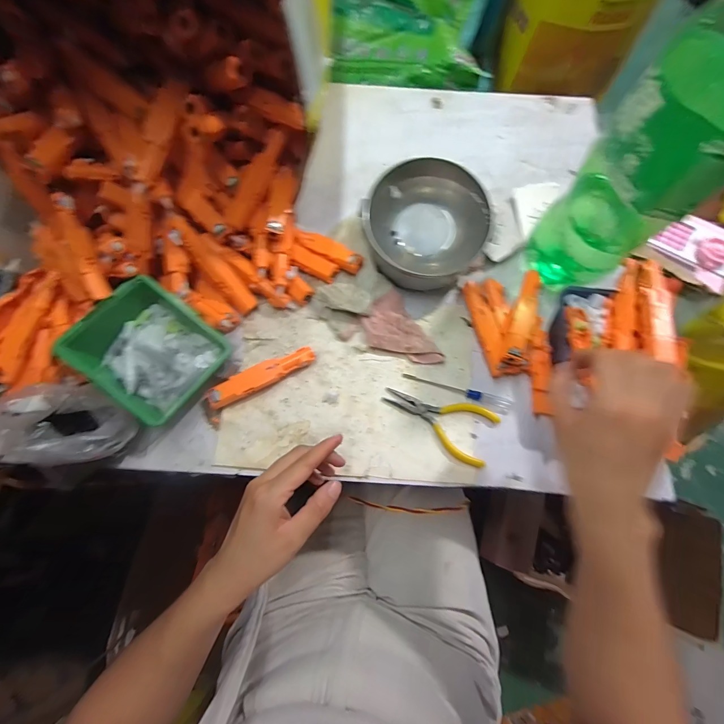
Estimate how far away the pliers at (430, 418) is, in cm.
38.5
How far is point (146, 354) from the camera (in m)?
0.34
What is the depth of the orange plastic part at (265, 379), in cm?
38.9
